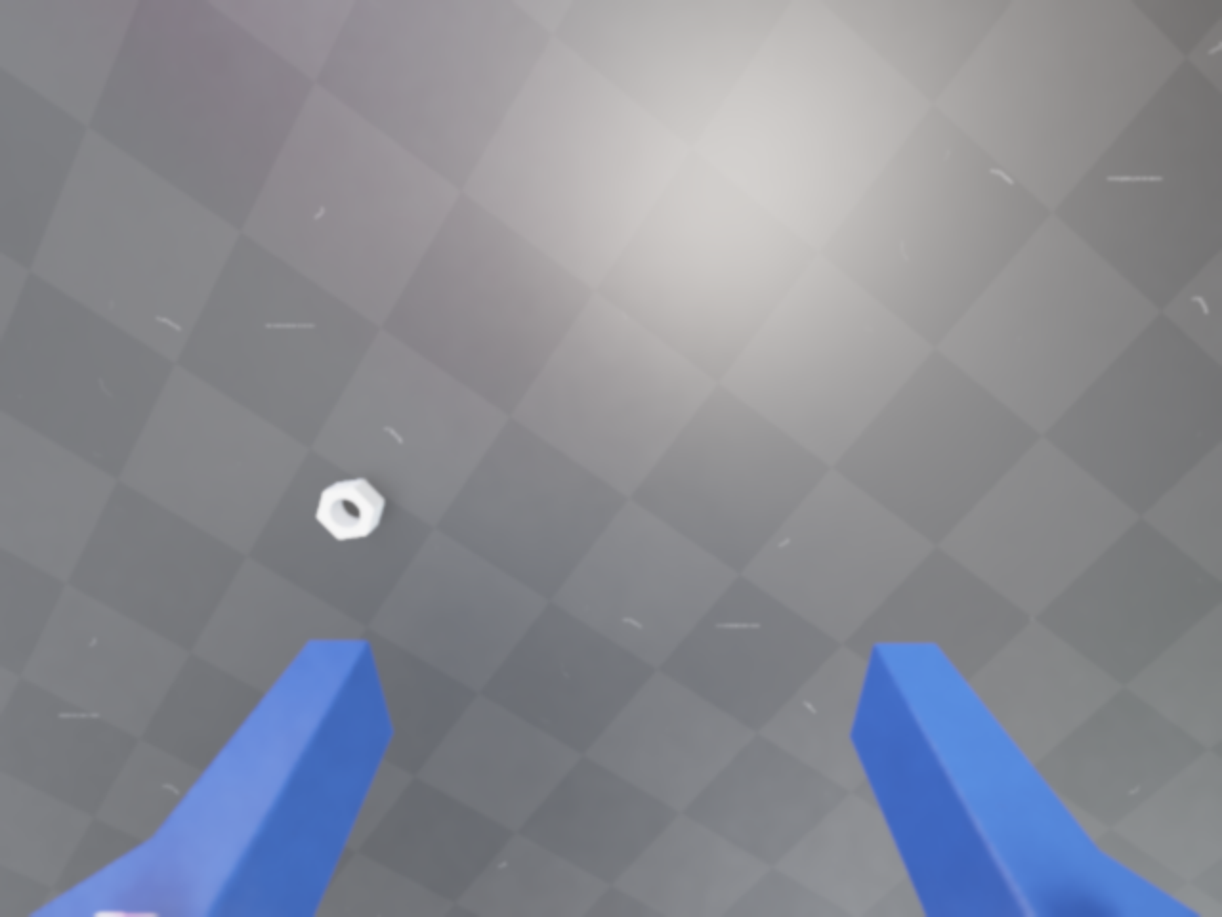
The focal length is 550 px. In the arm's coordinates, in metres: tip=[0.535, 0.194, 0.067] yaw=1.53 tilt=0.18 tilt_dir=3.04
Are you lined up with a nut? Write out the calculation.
Nut: pixel (342, 518)
Going straight down, the gripper lands at: (617, 457)
Error right in the image ≈ -0.109 m
Error up in the image ≈ -0.023 m
Image right, in the arm's axes = (cos(yaw), sin(yaw)) = (cos(1.53), sin(1.53)) = (0.041, 0.999)
Image up, in the arm's axes = (-sin(yaw), cos(yaw)) = (-0.999, 0.041)
Move = error right × image right + error up × image up = -0.109 × (0.041, 0.999) + (-0.023) × (-0.999, 0.041) = (0.019, -0.110) m
New position = tip + move = (0.535, 0.194) + (0.019, -0.110) = (0.554, 0.084) m
Distance to move = √(0.019² + (-0.110)²) = 0.112 m
Lined up (within 0.02 m)? 0.112 ≥ 0.02, so no
